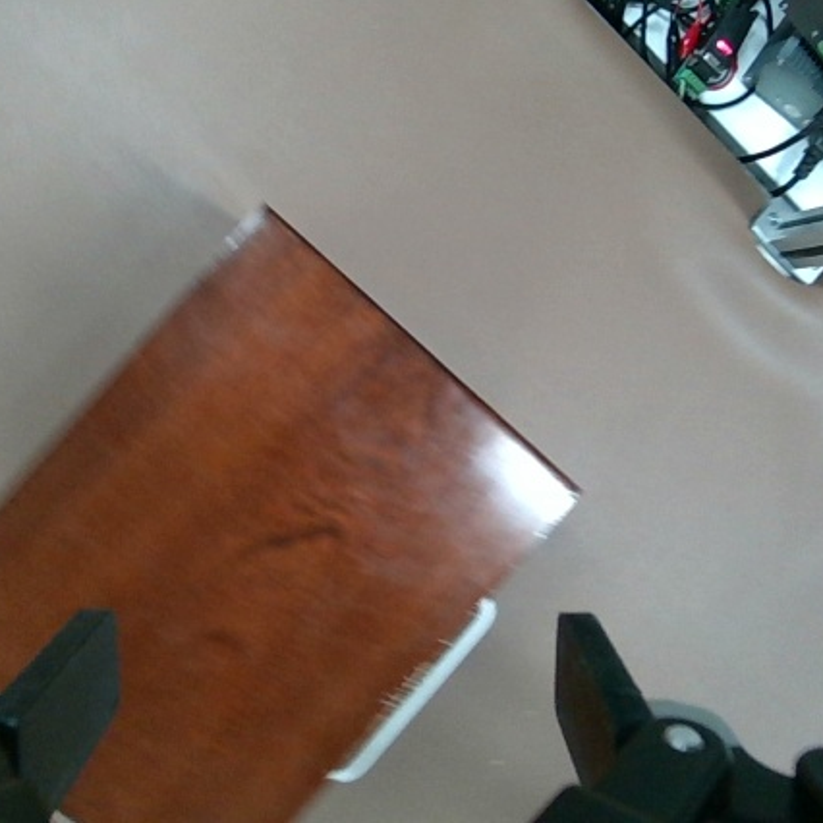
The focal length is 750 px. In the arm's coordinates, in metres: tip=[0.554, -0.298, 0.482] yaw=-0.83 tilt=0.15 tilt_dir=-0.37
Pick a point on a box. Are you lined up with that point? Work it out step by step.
Box: at (242, 514)
Where the gripper would land: (302, 465)
Offset right in the image: about -0.035 m
Offset up in the image: about -0.028 m
Image right, in the arm's axes = (cos(yaw), sin(yaw)) = (cos(-0.83), sin(-0.83)) = (0.675, -0.738)
Image up, in the arm's axes = (-sin(yaw), cos(yaw)) = (0.738, 0.675)
Move = offset right * image right + offset up * image up = -0.035 * (0.675, -0.738) + (-0.028) * (0.738, 0.675) = (-0.044, 0.007) m
Goal = tip + move = (0.554, -0.298) + (-0.044, 0.007) = (0.510, -0.291) m
Distance to move = sqrt((-0.044)^2 + 0.007^2) = 0.045 m
Lined up (within 0.02 m)? 0.045 >= 0.02, so no
